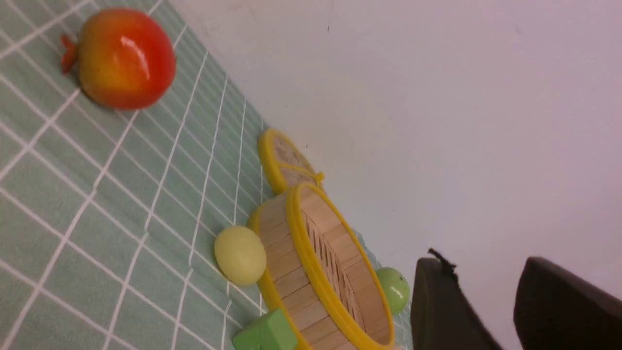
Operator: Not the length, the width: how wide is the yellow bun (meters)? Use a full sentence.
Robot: For the yellow bun, the width is 0.045 metres.
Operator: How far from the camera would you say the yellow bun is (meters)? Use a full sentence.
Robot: Measured from the camera, the yellow bun is 0.384 metres away.
